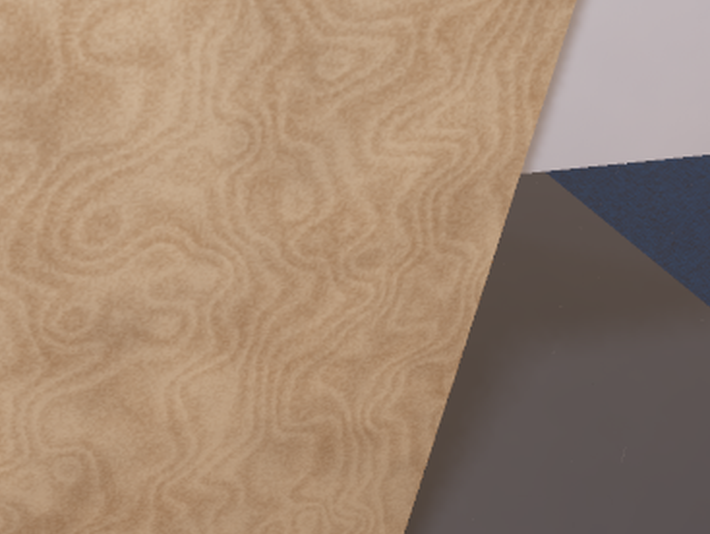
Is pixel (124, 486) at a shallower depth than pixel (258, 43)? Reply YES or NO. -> NO.
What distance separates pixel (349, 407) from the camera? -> 532 millimetres or so.
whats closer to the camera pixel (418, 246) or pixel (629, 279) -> The nearer one is pixel (418, 246).
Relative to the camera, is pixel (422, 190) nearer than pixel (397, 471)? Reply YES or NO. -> YES.
